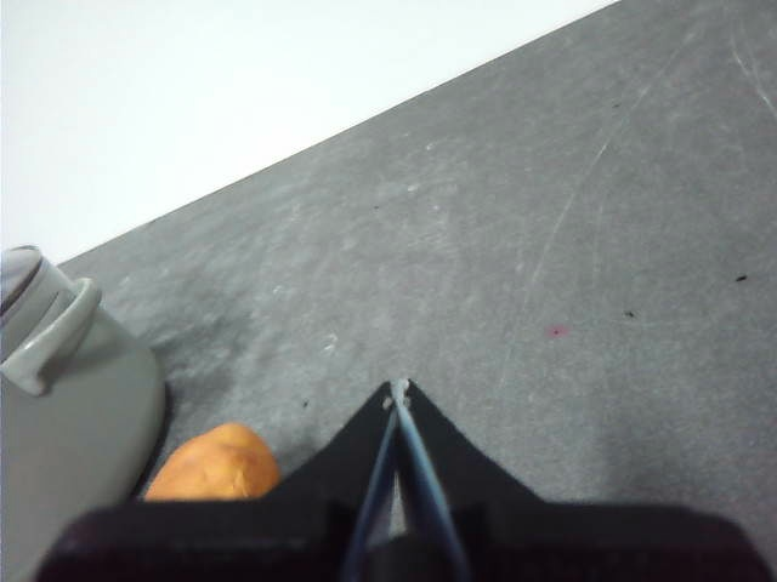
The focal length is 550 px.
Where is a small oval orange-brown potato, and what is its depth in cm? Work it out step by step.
Position in the image: (216, 467)
Endpoints: (164, 463), (274, 459)
Apparent span = sqrt((274 - 164)^2 + (463 - 459)^2) = 110 px
Real span ≈ 4.7 cm
Depth = focal length * real span / apparent span = 550 * 4.7 / 110 = 23.5 cm
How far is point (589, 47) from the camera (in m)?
0.581
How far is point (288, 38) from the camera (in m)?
0.704
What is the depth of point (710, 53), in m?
0.446
